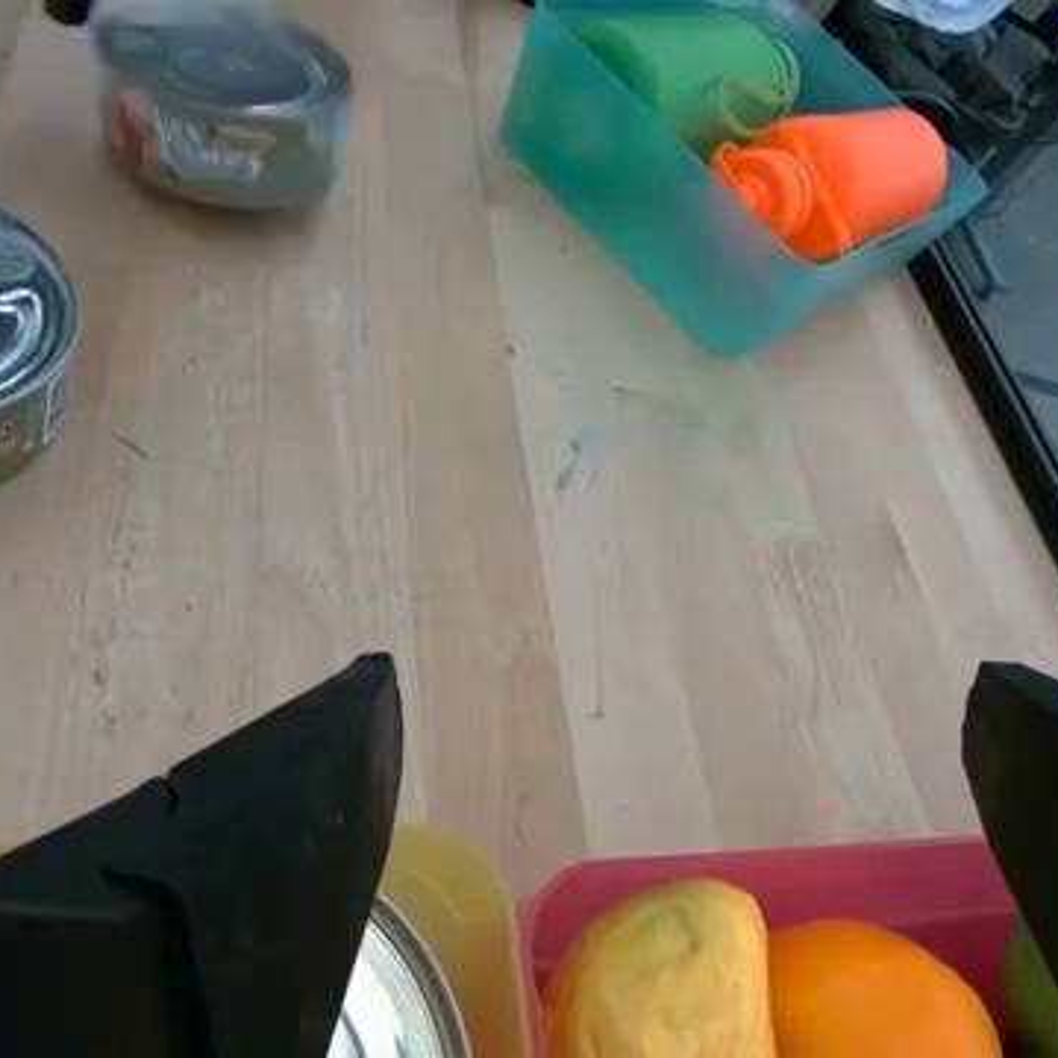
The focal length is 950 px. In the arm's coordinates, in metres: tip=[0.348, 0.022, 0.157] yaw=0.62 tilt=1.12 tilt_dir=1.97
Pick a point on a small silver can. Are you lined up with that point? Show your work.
Small silver can: at (395, 968)
Going straight down, the gripper lands at: (430, 938)
Offset right in the picture ~ -0.010 m
Offset up in the picture ~ -0.012 m
Picture right, in the arm's axes = (cos(yaw), sin(yaw)) = (cos(0.62), sin(0.62)) = (0.814, 0.581)
Picture up, in the arm's axes = (-sin(yaw), cos(yaw)) = (-0.581, 0.814)
Move = offset right * picture right + offset up * picture up = -0.010 * (0.814, 0.581) + (-0.012) * (-0.581, 0.814) = (-0.001, -0.016) m
New position = tip + move = (0.348, 0.022) + (-0.001, -0.016) = (0.347, 0.006) m
Length of the move = sqrt((-0.001)**2 + (-0.016)**2) = 0.016 m
Lined up (within 0.02 m)? 0.016 < 0.02, so yes
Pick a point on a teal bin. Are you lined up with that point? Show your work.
Teal bin: at (630, 180)
Going straight down, the gripper lands at: (430, 938)
Offset right in the picture ~ 0.060 m
Offset up in the picture ~ 0.344 m
Picture right, in the arm's axes = (cos(yaw), sin(yaw)) = (cos(0.62), sin(0.62)) = (0.814, 0.581)
Picture up, in the arm's axes = (-sin(yaw), cos(yaw)) = (-0.581, 0.814)
Move = offset right * picture right + offset up * picture up = 0.060 * (0.814, 0.581) + 0.344 * (-0.581, 0.814) = (-0.151, 0.315) m
New position = tip + move = (0.348, 0.022) + (-0.151, 0.315) = (0.197, 0.337) m
Length of the move = sqrt((-0.151)**2 + 0.315**2) = 0.349 m
Lined up (within 0.02 m)? 0.349 >= 0.02, so no
